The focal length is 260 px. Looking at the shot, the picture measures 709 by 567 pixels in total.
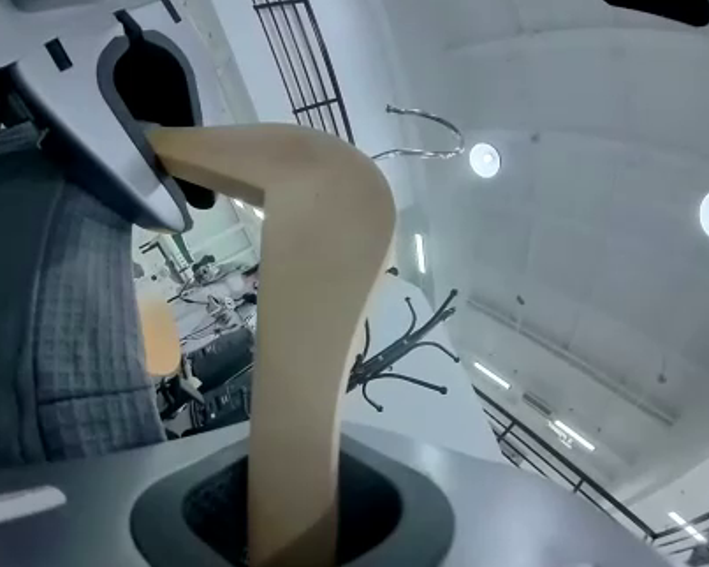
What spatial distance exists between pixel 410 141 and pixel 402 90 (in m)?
0.961

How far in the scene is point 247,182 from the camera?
97mm

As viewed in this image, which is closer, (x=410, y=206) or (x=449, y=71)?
(x=449, y=71)

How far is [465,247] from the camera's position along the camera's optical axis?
18.133 feet

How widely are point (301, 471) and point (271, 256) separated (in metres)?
0.070

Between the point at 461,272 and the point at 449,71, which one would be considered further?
the point at 461,272

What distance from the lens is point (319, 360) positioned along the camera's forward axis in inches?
3.13

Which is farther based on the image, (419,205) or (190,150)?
(419,205)

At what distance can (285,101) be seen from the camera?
3662 millimetres

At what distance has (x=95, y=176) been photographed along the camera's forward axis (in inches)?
3.05

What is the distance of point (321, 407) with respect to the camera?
2.94 inches

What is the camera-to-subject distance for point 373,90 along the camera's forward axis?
4080 millimetres

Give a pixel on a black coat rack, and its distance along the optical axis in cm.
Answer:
(409,344), 91.1 cm

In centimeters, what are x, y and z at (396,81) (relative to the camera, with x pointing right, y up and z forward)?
(85.4, 357.3, 413.6)

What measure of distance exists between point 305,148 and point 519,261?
578.7 cm

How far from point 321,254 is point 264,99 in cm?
463.9

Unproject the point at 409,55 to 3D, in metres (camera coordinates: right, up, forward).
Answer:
(1.096, 4.006, 3.907)

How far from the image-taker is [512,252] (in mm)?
4887
